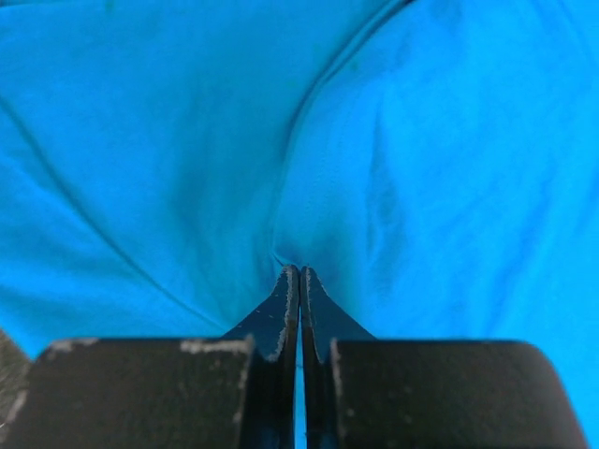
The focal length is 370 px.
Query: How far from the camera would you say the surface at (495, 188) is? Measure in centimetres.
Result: roughly 19.4 centimetres
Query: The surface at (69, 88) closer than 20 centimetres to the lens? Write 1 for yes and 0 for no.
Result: 1
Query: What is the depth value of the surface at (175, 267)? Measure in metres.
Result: roughly 0.150 metres
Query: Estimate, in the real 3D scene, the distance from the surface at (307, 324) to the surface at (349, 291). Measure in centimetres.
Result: roughly 8.5 centimetres
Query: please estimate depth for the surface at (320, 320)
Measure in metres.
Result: roughly 0.091 metres
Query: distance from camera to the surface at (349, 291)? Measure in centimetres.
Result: roughly 17.2 centimetres
